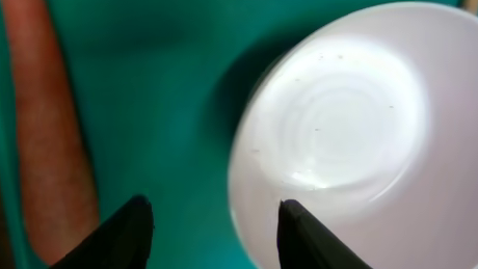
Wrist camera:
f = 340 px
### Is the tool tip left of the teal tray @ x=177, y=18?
Nope

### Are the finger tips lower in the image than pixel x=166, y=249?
Nope.

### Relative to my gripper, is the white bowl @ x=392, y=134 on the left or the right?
Easy: right.

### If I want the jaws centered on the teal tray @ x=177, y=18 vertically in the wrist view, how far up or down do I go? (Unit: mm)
You need 37 mm up.

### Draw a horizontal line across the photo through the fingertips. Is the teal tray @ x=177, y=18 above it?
Yep.

